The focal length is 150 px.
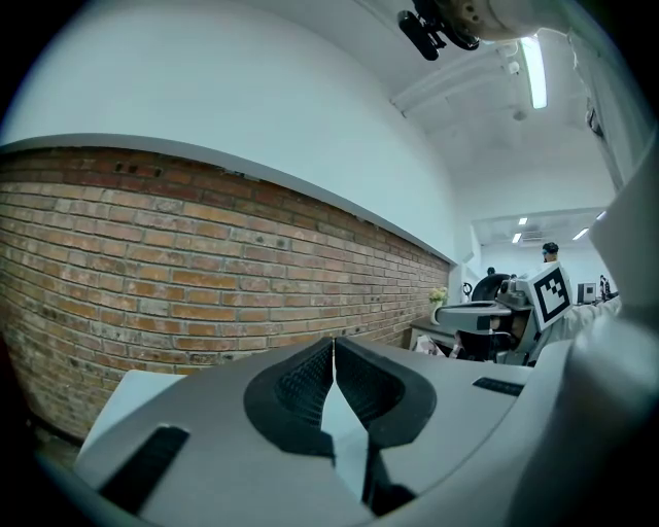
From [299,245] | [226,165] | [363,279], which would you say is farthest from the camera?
[363,279]

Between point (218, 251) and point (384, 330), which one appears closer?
point (218, 251)

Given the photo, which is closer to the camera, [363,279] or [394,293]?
[363,279]

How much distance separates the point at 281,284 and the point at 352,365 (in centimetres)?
57.6

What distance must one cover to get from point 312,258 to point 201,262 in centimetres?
44.4

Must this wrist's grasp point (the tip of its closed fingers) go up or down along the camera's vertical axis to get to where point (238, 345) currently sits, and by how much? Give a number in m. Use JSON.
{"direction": "down", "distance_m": 0.262}

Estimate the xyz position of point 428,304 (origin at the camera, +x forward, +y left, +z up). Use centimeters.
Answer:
(152.4, -108.0, -46.2)

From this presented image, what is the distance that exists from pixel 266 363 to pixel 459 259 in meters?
2.694

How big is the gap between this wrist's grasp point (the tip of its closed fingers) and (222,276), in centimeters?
54.1

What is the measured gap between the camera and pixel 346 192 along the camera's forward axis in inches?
25.15

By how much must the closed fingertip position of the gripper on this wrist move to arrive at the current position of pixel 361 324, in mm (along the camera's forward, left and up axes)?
(774, -177, -320)

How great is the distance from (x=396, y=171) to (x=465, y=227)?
6.246 ft

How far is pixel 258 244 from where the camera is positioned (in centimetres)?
56.5

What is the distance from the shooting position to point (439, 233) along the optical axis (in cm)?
135.8

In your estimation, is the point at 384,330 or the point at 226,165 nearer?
the point at 226,165

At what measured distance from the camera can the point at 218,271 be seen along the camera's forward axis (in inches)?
18.81

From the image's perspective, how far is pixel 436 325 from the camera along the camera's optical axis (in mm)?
1064

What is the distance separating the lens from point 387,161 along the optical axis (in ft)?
2.751

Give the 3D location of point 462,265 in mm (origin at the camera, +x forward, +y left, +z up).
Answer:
(1975, -2027, -41)

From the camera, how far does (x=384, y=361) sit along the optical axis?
6.6cm

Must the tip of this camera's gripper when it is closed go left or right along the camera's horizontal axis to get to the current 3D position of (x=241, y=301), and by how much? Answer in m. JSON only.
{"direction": "left", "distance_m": 0.338}

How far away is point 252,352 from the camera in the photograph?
1.731ft

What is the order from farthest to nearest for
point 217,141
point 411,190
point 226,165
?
point 411,190 → point 226,165 → point 217,141

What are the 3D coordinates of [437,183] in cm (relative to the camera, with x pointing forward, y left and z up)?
(143.3, -118.5, 88.3)

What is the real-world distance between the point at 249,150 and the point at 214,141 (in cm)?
11.6

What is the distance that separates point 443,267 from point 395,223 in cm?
156.5

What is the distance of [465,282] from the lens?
1.875 metres
